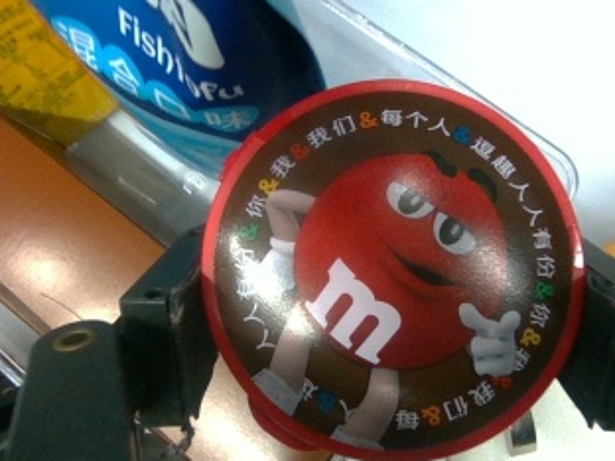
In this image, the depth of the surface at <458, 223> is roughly 8 centimetres.
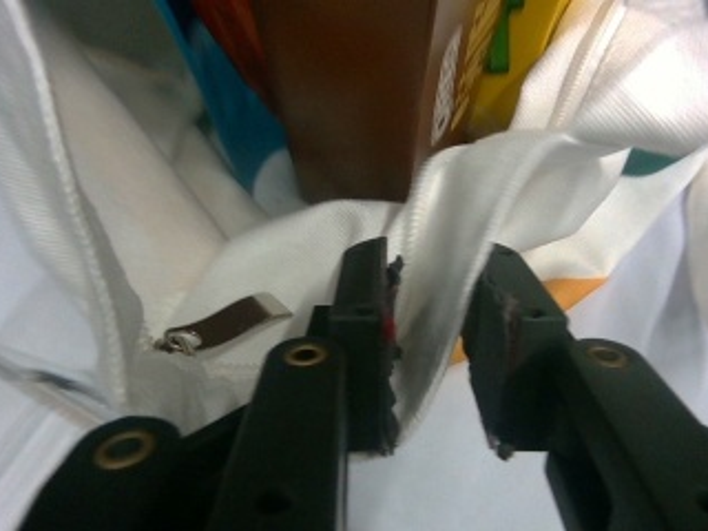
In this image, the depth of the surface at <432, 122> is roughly 14 centimetres.
